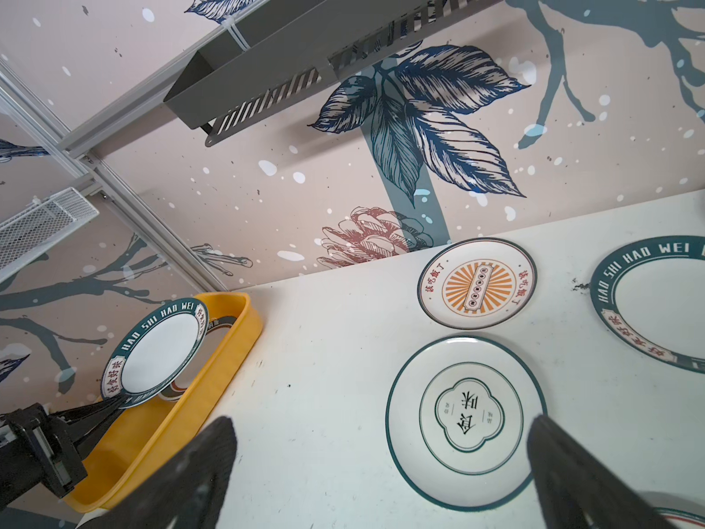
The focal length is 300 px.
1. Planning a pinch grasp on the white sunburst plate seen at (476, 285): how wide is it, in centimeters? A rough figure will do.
approximately 18 cm
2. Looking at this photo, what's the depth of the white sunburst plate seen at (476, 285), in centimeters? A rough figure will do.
approximately 47 cm
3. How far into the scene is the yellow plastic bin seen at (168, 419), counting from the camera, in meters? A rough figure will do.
approximately 0.44 m
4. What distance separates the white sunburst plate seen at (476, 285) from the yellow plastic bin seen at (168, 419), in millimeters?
approximately 503 mm
